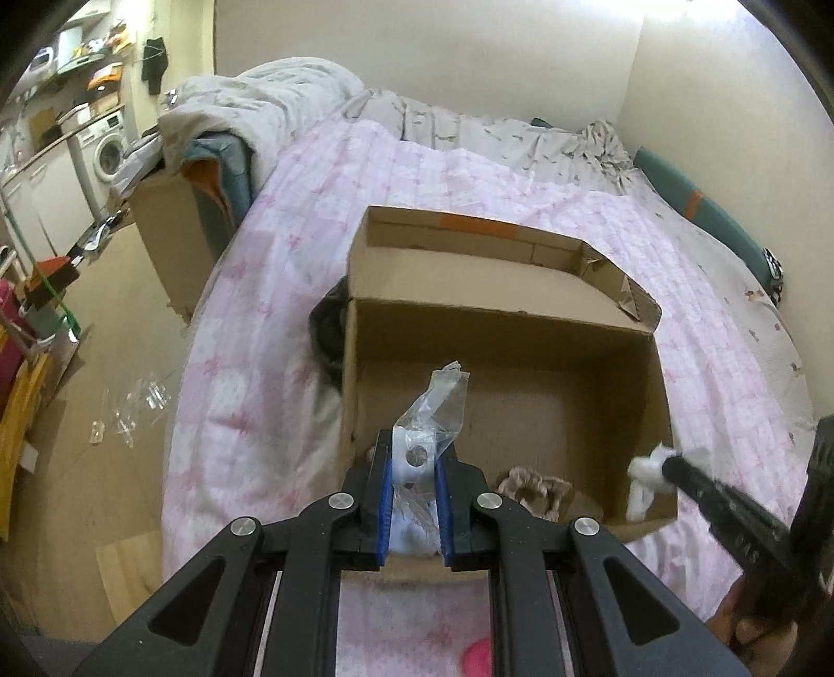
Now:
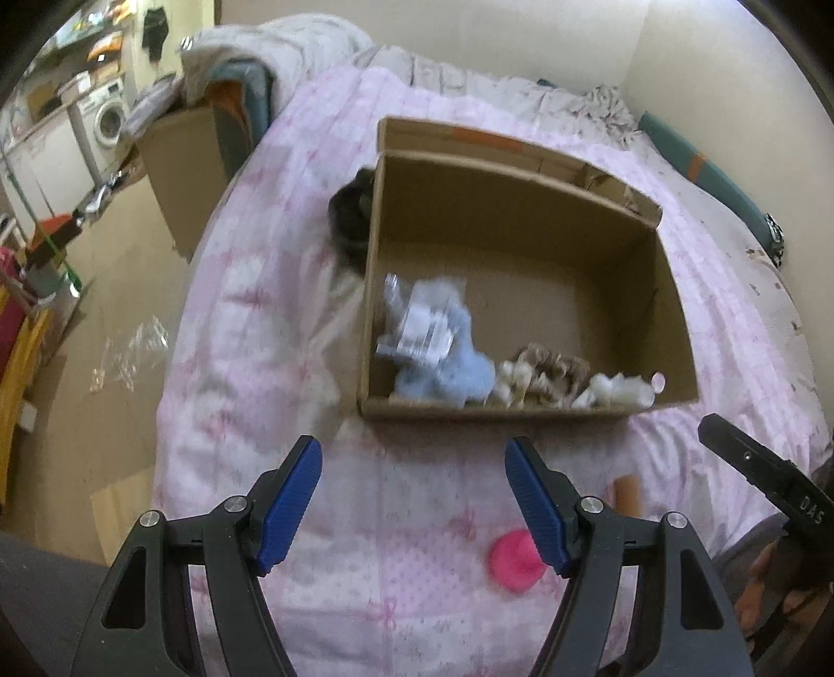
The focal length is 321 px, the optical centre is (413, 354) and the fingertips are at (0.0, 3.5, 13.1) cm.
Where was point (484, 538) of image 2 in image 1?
[459, 646]
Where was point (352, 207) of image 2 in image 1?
[332, 322]
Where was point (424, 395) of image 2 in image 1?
[403, 540]
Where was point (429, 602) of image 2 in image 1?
out of view
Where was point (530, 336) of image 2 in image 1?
[514, 452]
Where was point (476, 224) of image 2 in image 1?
[459, 347]
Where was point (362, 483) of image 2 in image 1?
[351, 605]
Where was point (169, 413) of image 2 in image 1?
[172, 525]
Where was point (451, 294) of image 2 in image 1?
[431, 436]
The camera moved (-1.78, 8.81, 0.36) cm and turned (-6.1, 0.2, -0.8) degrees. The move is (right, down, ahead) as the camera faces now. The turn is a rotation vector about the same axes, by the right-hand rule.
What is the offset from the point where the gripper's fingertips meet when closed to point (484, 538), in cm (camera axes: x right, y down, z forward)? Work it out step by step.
Same point in image 1: (459, 646)
Lens distortion: too large to triangulate
Depth ~ 20.6 cm
Right of the camera ~ 5.3 cm
Down from the camera ~ 13.7 cm
Offset = (right, down, depth) - fingertips = (5.3, 13.7, 20.6) - (0.0, 3.5, 13.1) = (5.3, 10.2, 7.5) cm
Between the fingers? no
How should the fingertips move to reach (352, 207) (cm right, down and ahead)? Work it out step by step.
Same point in image 1: (332, 322)
Lens distortion: too large to triangulate
Depth ~ 31.0 cm
Right of the camera ~ -6.4 cm
Down from the camera ~ -15.5 cm
Offset = (right, down, depth) - fingertips = (-6.4, -15.5, 31.0) - (0.0, 3.5, 13.1) = (-6.4, -19.0, 17.9) cm
Between the fingers? no
